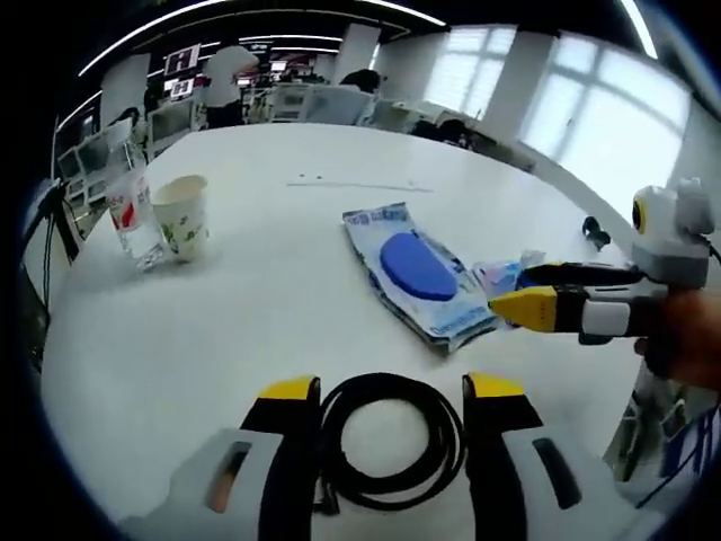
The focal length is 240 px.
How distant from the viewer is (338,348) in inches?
7.59

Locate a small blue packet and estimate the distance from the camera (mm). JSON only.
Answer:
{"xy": [504, 274], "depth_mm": 274}

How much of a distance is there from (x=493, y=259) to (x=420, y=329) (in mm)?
212

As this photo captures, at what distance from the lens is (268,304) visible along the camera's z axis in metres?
0.204

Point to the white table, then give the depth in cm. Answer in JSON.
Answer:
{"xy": [247, 304], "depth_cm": 19.7}

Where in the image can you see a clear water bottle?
(128, 213)

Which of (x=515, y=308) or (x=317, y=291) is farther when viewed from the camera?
(x=317, y=291)

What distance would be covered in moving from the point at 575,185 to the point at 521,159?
2.075ft

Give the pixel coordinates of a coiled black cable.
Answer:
(390,441)

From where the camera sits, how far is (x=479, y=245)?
14.59 inches

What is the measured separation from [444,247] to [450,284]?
0.243 feet

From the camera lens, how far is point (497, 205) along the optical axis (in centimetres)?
54.2

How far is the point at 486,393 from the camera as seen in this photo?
0.284 feet

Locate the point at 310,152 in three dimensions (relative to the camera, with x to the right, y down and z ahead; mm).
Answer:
(-179, -301, 499)

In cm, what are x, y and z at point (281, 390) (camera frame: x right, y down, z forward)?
(-4.6, 4.9, 9.0)

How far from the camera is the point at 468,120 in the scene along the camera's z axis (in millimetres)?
2683

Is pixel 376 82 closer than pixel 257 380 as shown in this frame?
No

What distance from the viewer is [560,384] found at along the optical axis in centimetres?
21.0

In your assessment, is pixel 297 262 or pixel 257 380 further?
pixel 297 262

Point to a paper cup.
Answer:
[183, 216]

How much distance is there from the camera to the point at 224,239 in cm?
24.4

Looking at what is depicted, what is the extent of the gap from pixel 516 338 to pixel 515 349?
1.7 cm
